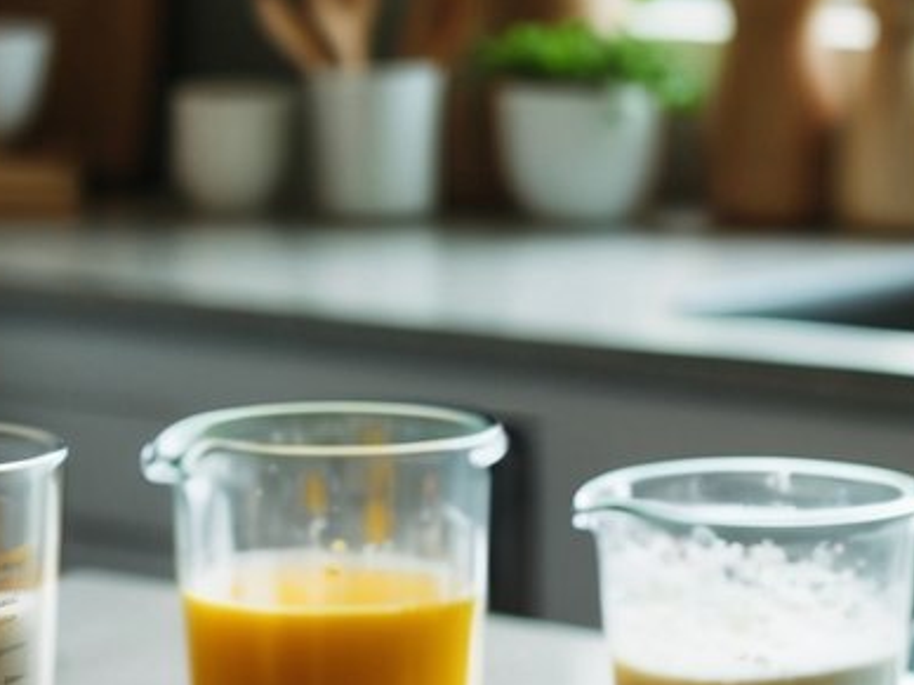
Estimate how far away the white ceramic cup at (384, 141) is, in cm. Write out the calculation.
Endpoints: (378, 63), (378, 223)
Actual size ≈ 15.8 cm
Apparent size = 223 − 63 = 160 px
Focal length ≈ 3550 px
Depth = focal length × actual size / apparent size = 3550 × 15.8 / 160 = 350.6 cm
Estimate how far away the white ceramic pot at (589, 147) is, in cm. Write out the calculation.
Endpoints: (496, 151), (661, 151)
Actual size ≈ 16.0 cm
Apparent size = 661 − 496 = 165 px
Depth = focal length × actual size / apparent size = 3550 × 16.0 / 165 = 344.2 cm
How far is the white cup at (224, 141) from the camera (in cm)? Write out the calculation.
Endpoints: (230, 80), (230, 218)
Actual size ≈ 13.9 cm
Apparent size = 218 − 80 = 138 px
Depth = focal length × actual size / apparent size = 3550 × 13.9 / 138 = 357.6 cm
